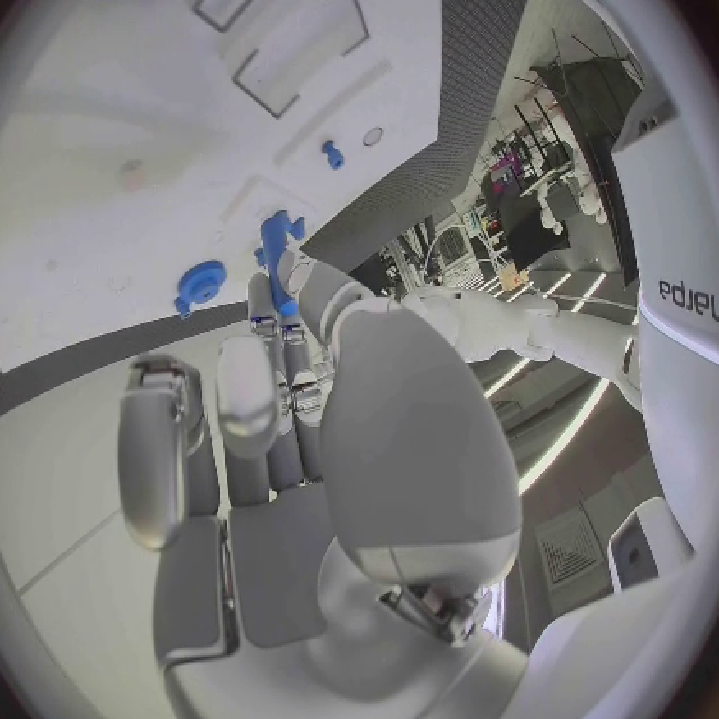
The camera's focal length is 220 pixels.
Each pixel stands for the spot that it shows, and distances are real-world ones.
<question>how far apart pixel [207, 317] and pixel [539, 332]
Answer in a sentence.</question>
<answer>It's about 66.2 centimeters.</answer>
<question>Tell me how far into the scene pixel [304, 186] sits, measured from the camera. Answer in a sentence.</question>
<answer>Pixel [304, 186] sits about 19.4 centimeters away.</answer>
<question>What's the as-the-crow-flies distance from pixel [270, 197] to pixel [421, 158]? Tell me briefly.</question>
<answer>23.0 centimeters</answer>
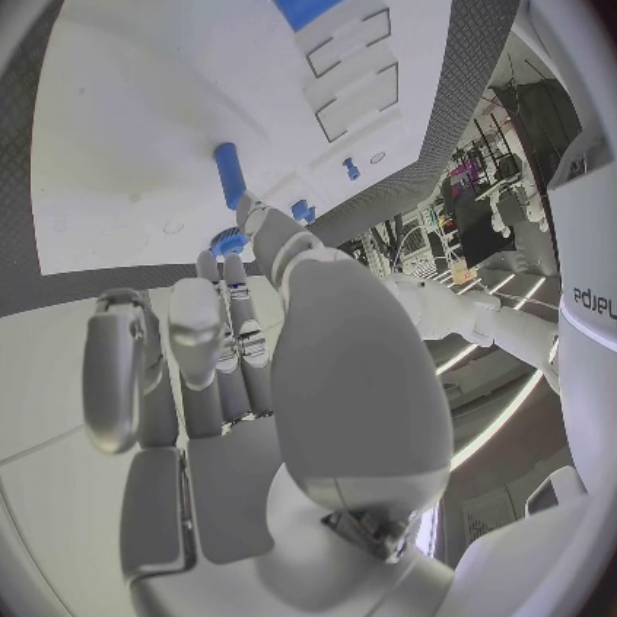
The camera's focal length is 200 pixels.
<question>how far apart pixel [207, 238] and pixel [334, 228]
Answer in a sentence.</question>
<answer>It's about 33.0 centimeters.</answer>
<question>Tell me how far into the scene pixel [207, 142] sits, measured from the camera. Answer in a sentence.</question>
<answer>Pixel [207, 142] sits about 11.1 centimeters away.</answer>
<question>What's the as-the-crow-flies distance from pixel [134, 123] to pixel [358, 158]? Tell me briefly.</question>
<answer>22.8 centimeters</answer>
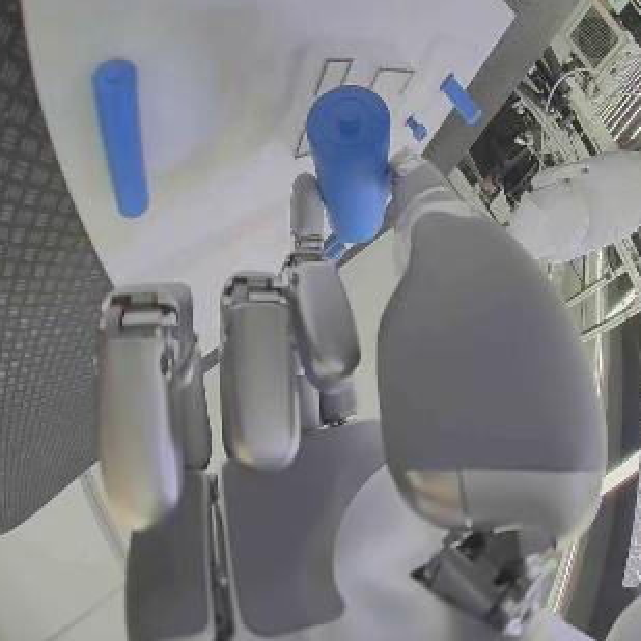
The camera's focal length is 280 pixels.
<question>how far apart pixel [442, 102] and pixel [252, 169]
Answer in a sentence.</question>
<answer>It's about 23.3 centimeters.</answer>
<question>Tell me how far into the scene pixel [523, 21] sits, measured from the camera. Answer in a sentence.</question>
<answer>Pixel [523, 21] sits about 20.1 centimeters away.</answer>
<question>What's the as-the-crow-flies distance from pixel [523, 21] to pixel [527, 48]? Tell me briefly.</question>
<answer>13.8 centimeters</answer>
